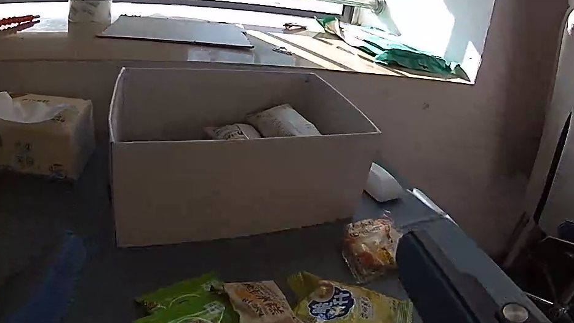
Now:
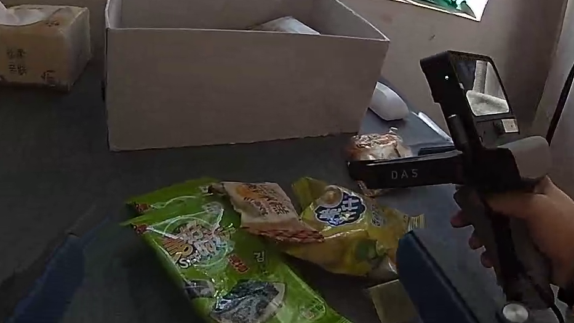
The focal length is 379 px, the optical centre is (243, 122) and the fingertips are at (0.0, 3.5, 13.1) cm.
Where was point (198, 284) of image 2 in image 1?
out of view
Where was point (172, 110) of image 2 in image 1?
[174, 212]
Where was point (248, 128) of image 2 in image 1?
[246, 224]
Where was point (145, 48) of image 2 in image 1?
[147, 160]
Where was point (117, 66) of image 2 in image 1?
[121, 175]
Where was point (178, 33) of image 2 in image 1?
[178, 146]
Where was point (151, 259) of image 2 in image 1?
out of view
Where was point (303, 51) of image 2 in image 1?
[297, 154]
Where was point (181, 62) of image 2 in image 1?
[182, 171]
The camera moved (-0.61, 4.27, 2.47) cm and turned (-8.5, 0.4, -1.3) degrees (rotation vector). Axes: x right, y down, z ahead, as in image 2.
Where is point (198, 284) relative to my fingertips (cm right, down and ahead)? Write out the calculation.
Match in image 1: out of view, so can't triangulate
Depth by eye ≈ 20.3 cm
Right of the camera ≈ -2.6 cm
Down from the camera ≈ 9.3 cm
From the fingertips = (right, down, depth) - fingertips = (-2.6, 9.3, 20.3) - (0.0, 3.5, 13.1) = (-2.6, 5.8, 7.2) cm
If I closed now, would that point be between the fingertips? no
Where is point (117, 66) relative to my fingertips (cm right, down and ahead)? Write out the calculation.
Match in image 1: (121, 175)
Lens distortion: too large to triangulate
Depth by eye ≈ 29.3 cm
Right of the camera ≈ -10.2 cm
Down from the camera ≈ -4.5 cm
From the fingertips = (right, down, depth) - fingertips = (-10.2, -4.5, 29.3) - (0.0, 3.5, 13.1) = (-10.2, -8.0, 16.2) cm
If I closed now, would that point be between the fingertips? no
